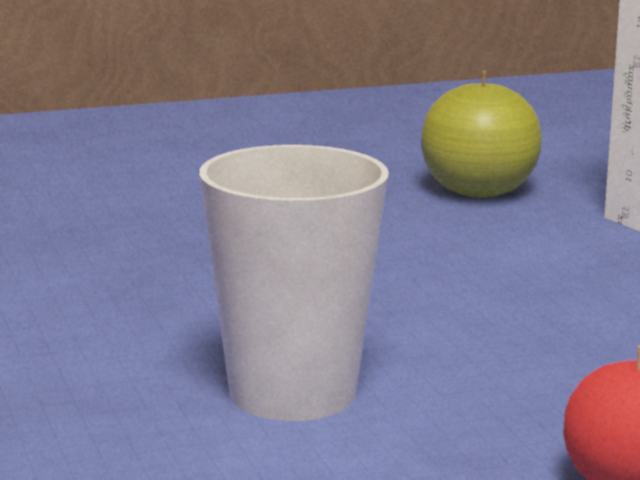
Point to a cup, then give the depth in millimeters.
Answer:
(293, 273), 751 millimeters

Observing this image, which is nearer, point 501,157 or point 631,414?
point 631,414

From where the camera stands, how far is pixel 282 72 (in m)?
1.367

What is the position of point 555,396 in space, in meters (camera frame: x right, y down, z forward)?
(0.115, 0.077, 0.814)

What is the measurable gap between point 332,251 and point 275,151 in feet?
0.278

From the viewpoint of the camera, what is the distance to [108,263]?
0.985 metres

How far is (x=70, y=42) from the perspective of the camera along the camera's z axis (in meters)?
1.301

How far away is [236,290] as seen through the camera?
0.766 m

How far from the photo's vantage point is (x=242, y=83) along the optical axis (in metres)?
1.359

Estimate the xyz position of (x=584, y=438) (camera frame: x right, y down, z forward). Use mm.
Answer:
(111, 83, 699)

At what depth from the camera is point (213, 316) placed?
2.979 ft

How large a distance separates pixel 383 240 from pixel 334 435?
276mm

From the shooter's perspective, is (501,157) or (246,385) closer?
(246,385)

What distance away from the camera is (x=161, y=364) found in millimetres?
846

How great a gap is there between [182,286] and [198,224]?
110 mm

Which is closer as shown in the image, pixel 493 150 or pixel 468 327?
pixel 468 327

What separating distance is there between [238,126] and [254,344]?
20.57 inches

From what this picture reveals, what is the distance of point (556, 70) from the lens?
1450 mm
